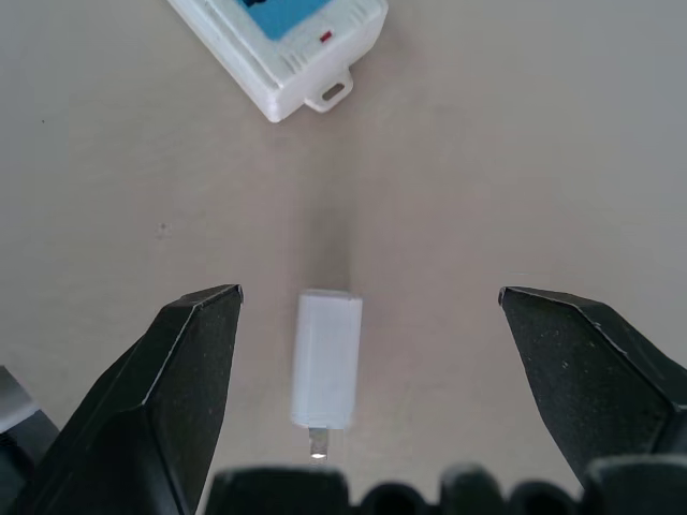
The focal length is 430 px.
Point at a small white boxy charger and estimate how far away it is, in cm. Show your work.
Pixel: (330, 315)
Opposite edges: (293, 372), (356, 377)
Span in pixels = √((356 - 293)² + (377 - 372)²) = 63 px
Actual span ≈ 2.3 cm
Distance from the camera = focal length × actual span / span in pixels = 430 × 2.3 / 63 = 15.7 cm
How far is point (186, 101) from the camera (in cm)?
17.9
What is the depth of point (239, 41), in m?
0.152
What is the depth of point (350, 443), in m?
0.176
